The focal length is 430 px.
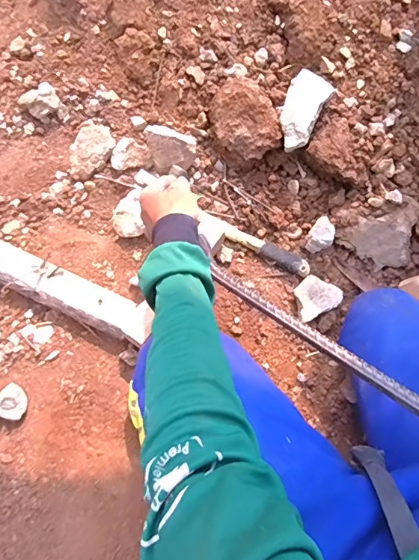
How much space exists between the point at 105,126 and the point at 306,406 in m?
0.565

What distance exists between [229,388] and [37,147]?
52.3cm

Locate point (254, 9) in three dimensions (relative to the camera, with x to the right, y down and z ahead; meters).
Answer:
(0.074, -0.446, 0.646)

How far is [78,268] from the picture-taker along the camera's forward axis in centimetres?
66.6

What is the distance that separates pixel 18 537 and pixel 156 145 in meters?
0.555

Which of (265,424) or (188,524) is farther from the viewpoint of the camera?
(265,424)

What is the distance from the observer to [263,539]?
24.4 cm

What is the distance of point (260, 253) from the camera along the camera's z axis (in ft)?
2.341

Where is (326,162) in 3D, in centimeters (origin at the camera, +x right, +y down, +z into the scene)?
(19.0, -19.0, 66.2)

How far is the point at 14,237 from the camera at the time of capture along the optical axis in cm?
66.1

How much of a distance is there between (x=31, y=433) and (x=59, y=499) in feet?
0.304

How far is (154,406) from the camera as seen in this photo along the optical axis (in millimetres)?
356

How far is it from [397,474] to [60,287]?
47.8cm

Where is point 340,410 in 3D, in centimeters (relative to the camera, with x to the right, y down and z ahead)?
(21.9, 21.4, 73.9)

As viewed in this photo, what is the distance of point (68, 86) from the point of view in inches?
27.04

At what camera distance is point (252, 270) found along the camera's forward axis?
27.97 inches

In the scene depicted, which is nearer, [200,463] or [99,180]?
[200,463]

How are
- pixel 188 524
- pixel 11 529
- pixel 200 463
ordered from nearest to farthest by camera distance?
pixel 188 524 → pixel 200 463 → pixel 11 529

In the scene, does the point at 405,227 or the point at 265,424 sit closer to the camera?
the point at 265,424

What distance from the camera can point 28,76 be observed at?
68.5 centimetres

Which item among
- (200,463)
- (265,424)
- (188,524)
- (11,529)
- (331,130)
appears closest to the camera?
(188,524)

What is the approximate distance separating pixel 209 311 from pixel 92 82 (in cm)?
48.0

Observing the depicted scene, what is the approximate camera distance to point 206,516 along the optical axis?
0.268 m
